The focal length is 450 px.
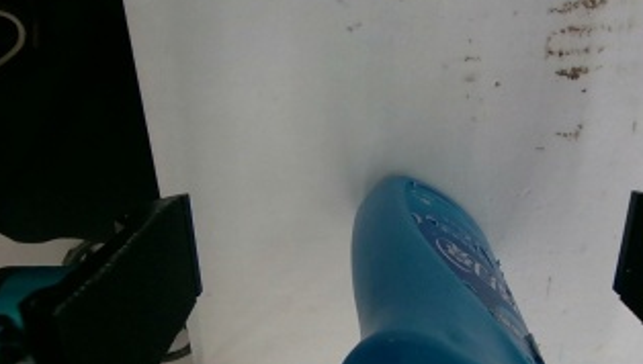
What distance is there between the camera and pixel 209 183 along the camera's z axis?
274 millimetres

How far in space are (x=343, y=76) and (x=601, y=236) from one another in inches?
7.07

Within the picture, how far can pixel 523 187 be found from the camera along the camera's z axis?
0.818 ft

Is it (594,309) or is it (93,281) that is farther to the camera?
(594,309)

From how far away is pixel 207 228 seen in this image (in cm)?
28.4

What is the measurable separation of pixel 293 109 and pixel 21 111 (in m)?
0.258

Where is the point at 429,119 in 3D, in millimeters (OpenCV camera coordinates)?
(60, -35, 245)

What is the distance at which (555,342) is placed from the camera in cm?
27.9

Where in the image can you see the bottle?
(443, 313)

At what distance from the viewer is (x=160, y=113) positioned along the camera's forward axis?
0.265 m

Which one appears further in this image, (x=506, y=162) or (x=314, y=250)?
(x=314, y=250)

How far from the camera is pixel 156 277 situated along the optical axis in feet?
0.282

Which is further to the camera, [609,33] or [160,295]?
[609,33]

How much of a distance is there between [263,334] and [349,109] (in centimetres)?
16.3

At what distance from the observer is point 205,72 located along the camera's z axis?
0.254m

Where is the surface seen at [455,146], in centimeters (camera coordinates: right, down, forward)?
(7.6, -2.0, 24.7)

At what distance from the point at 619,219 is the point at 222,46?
249mm

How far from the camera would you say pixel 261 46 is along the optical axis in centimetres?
24.5
